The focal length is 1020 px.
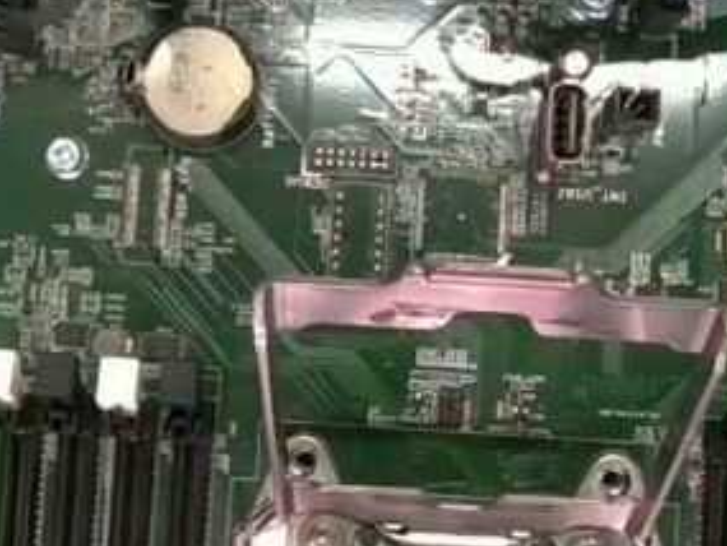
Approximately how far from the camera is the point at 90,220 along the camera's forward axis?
0.611 feet

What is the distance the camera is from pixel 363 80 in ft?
0.616

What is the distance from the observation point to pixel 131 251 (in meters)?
0.186

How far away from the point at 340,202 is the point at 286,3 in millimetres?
38

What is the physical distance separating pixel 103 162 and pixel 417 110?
0.191 feet

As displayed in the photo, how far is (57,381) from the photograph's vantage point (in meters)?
0.166

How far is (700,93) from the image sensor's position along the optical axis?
7.31 inches

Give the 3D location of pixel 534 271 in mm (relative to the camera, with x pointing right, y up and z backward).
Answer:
(31, 0, -183)

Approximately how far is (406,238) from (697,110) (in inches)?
2.30

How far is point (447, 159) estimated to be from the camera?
0.609ft

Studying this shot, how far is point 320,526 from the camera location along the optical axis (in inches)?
6.85

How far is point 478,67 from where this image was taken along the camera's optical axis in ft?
0.614

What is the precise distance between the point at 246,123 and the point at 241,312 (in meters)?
0.034

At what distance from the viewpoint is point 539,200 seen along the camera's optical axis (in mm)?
184

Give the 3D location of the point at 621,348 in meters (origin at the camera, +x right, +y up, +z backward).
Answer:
(0.047, -0.014, -0.182)

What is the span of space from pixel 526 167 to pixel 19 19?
3.64 inches

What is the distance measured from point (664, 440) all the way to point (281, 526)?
7.0 cm

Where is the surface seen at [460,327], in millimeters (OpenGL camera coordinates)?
(18, -10, -183)
